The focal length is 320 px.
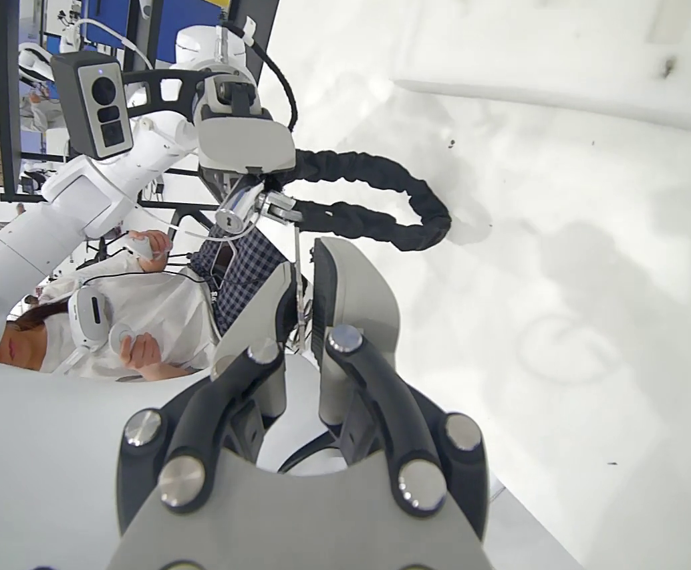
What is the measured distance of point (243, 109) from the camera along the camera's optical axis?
19.7cm

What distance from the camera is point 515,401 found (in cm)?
36.2

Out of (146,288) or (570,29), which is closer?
(570,29)

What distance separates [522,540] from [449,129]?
47.47 inches

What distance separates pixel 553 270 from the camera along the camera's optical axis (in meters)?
0.322

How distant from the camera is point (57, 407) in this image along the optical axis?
30.6cm

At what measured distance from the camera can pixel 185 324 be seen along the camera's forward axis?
0.841m

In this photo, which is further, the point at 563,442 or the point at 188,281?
the point at 188,281

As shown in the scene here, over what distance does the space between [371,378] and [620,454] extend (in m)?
0.357

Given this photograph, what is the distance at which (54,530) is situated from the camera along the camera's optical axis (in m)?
0.248

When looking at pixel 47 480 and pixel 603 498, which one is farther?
pixel 603 498

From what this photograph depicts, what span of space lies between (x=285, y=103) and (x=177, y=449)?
634mm

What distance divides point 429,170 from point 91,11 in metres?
2.026

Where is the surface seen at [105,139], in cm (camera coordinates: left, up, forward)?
(17.3, 10.4, 20.3)

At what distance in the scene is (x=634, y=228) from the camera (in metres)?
0.275

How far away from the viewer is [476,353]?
0.386 meters

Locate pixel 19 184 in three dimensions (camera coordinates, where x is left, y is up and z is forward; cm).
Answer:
(91.1, 27.7, 75.2)
